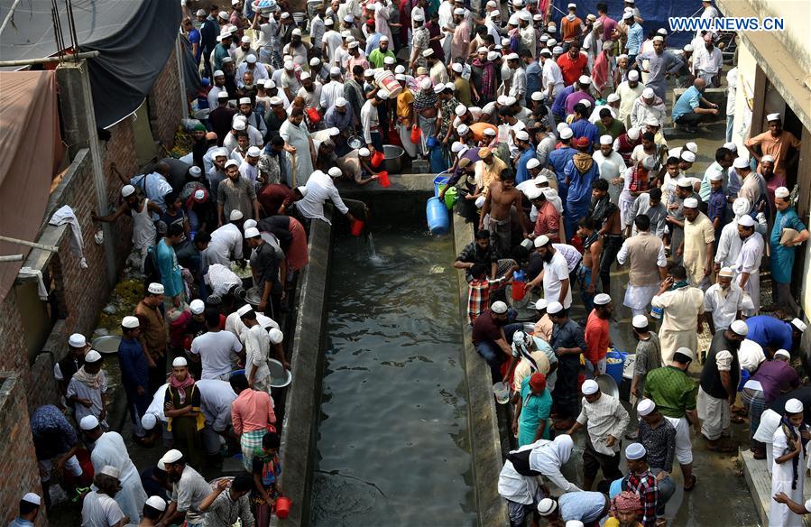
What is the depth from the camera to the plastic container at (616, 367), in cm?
1207.8
